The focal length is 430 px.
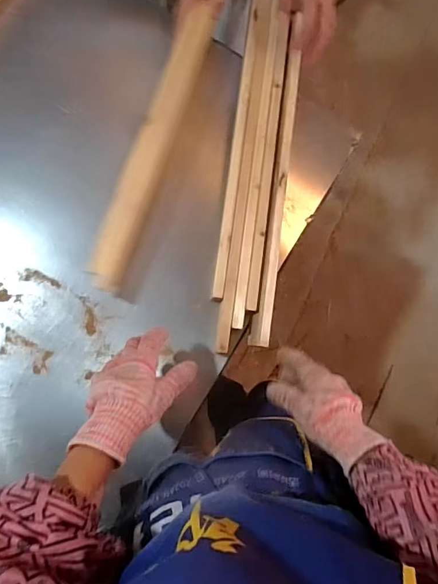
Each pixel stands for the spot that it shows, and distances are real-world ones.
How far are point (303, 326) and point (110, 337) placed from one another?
0.82m

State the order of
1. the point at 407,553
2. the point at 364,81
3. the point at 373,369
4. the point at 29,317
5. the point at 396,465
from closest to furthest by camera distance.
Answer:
the point at 407,553, the point at 396,465, the point at 29,317, the point at 373,369, the point at 364,81

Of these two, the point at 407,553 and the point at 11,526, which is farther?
the point at 407,553

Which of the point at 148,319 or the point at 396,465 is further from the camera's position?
the point at 148,319

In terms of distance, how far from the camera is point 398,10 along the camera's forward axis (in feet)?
5.21

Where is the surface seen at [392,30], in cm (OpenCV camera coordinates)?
(62.9, -94.8, 158.1)

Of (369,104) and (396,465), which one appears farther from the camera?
(369,104)

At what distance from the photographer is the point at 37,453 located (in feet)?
1.83

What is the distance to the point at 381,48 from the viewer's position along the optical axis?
1.56 meters

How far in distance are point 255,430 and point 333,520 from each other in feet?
0.53

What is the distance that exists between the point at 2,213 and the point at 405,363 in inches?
46.87

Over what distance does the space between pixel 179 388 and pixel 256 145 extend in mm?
361

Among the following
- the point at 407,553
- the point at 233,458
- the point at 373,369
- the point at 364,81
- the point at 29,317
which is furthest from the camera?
the point at 364,81

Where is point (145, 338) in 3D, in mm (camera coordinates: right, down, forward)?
(-84, 53, 483)

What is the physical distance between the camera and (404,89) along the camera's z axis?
1.53 meters

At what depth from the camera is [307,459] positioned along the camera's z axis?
0.47 m

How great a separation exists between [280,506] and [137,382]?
0.582ft

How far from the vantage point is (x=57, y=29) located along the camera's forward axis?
0.66m

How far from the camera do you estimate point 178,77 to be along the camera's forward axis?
58.3cm

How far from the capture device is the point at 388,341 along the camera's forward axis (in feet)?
4.30

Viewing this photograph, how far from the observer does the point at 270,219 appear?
1.952 ft

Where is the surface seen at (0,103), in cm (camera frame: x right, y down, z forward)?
(-32.5, -28.0, 63.5)

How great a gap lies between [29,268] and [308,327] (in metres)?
0.91
